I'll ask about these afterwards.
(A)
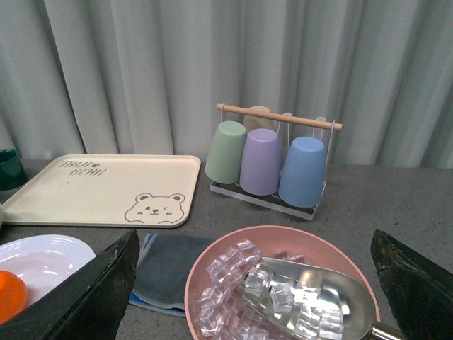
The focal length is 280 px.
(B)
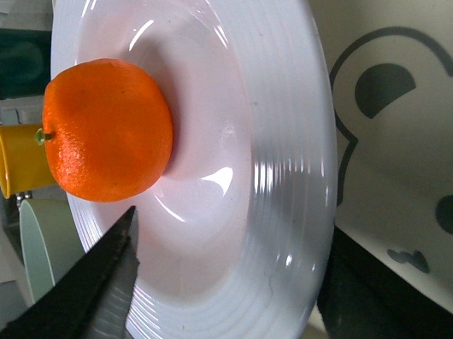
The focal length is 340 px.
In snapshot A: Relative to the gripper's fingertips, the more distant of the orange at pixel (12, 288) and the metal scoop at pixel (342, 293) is the orange.
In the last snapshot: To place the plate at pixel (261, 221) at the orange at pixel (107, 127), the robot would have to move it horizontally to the left in the image.
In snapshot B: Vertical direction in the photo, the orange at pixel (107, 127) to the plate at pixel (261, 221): down.
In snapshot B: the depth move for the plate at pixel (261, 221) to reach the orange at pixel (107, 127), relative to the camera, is farther
